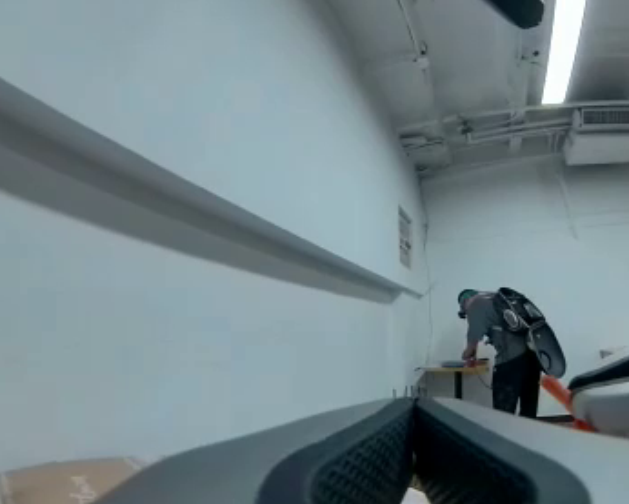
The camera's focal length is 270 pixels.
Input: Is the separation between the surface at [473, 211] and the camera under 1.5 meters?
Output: No.
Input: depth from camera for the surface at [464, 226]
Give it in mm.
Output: Roughly 2585 millimeters.
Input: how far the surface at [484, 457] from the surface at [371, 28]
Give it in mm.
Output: Around 2309 millimeters, point to point.
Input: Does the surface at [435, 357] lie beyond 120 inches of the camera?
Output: No.
